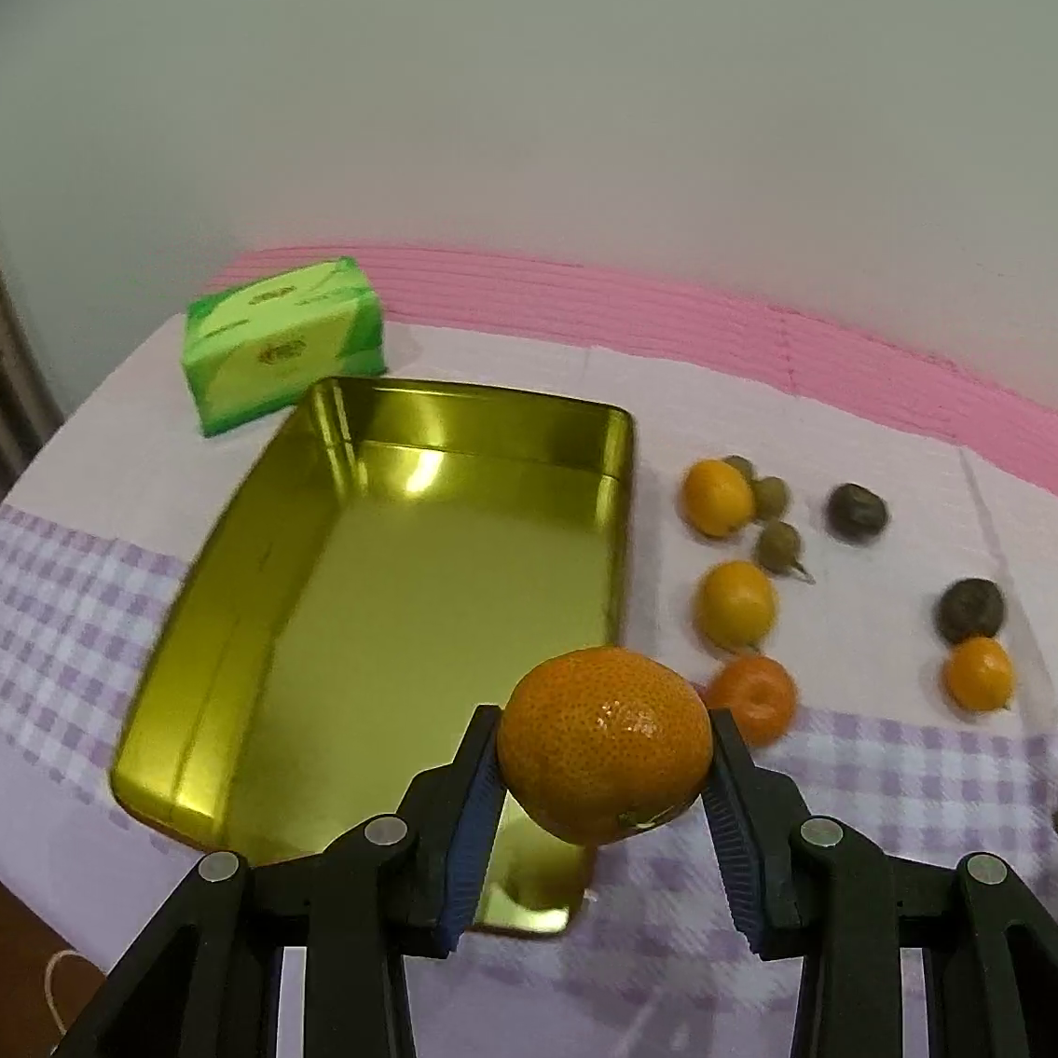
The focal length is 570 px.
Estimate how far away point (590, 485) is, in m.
0.30
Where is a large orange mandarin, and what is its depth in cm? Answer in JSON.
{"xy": [602, 758], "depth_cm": 9.2}
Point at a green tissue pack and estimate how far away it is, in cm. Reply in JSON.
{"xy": [280, 355], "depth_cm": 28.6}
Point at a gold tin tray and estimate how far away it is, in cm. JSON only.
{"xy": [261, 679], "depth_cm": 21.7}
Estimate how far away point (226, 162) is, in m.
0.38
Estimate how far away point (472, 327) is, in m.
0.39
